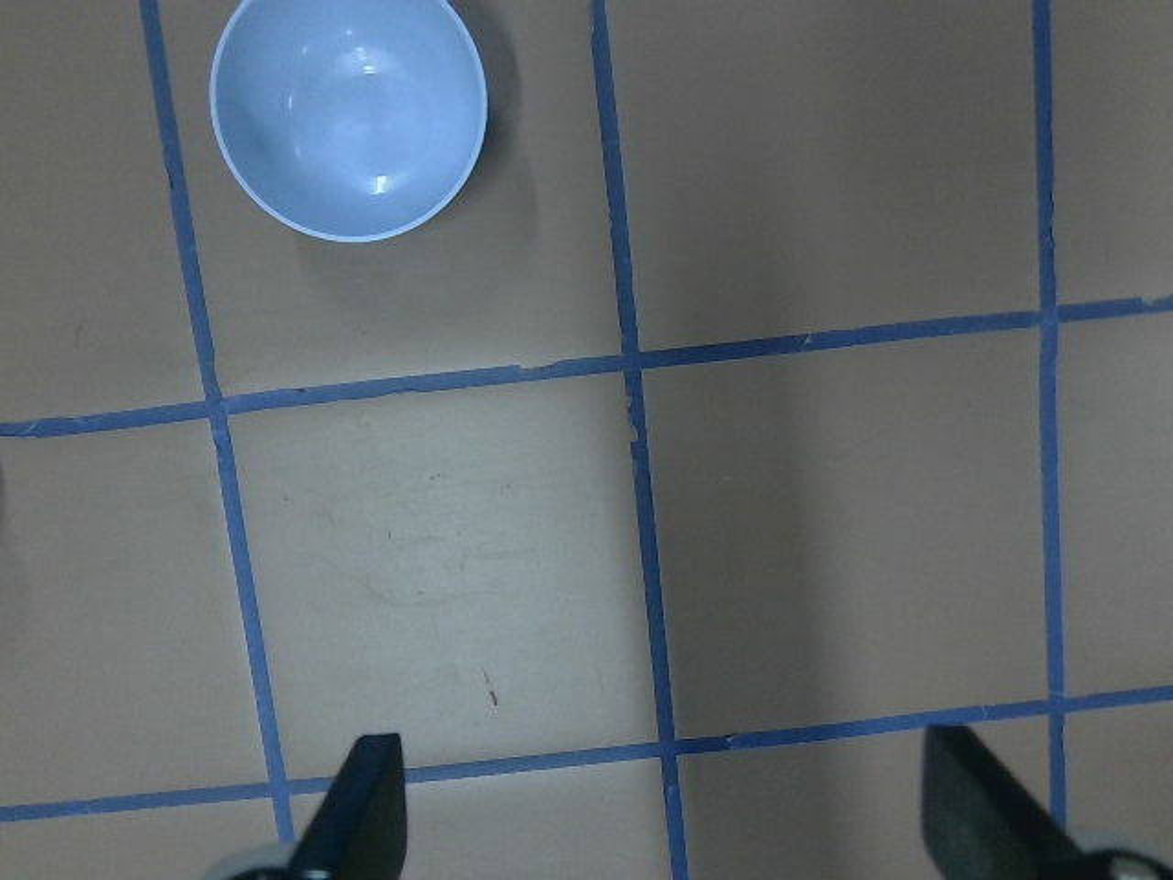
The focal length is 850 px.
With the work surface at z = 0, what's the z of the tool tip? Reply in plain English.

The tips are 34.1 cm up.

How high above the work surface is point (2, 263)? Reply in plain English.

Its height is 0.0 cm.

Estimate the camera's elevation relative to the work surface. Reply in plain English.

It's 49.2 cm up.

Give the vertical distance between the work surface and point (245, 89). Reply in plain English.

It's 4.0 cm up.

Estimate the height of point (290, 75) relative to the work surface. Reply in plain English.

Its height is 2.1 cm.

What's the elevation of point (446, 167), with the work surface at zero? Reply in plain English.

It's 3.1 cm up.

